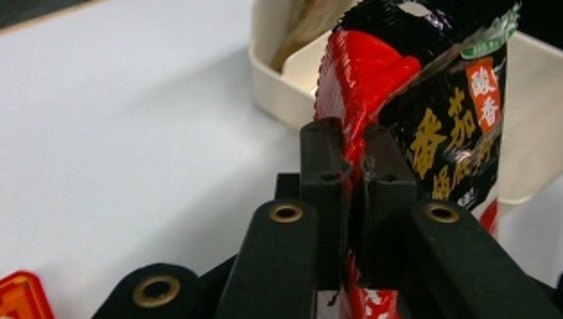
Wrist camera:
**The spot at pixel (36, 90) is less than 500 mm from camera, true? (Y/N)**
Y.

**How long would a straight line from the spot at pixel (345, 318) to the spot at pixel (212, 113) be in millimetres?**
251 mm.

**Please estimate how far the spot at pixel (242, 147) lies from the spot at pixel (551, 171). Measure in millimetres.**
210 mm.

**What's the depth of the spot at pixel (101, 296) in this frame in millimetres?**
224 mm.

**Tell me which of the spot at pixel (551, 171) and the spot at pixel (242, 147) sits nearer to the lens.**
The spot at pixel (551, 171).

**Give the 3D distance separating the spot at pixel (101, 296) and the spot at pixel (463, 83). Measure in millimetres.**
214 mm.

